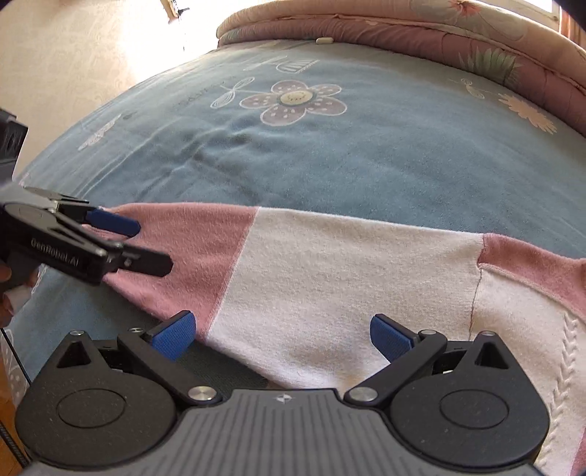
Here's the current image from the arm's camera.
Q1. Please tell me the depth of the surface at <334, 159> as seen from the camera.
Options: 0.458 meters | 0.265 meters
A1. 0.265 meters

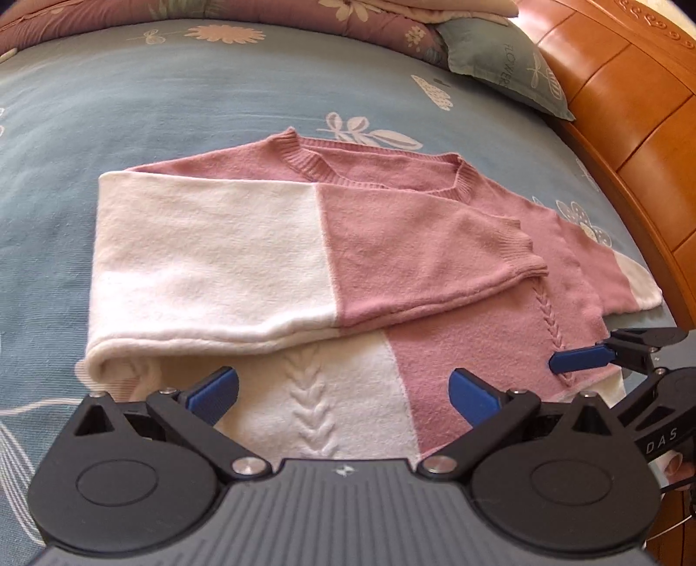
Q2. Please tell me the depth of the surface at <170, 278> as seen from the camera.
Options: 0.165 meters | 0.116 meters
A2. 0.165 meters

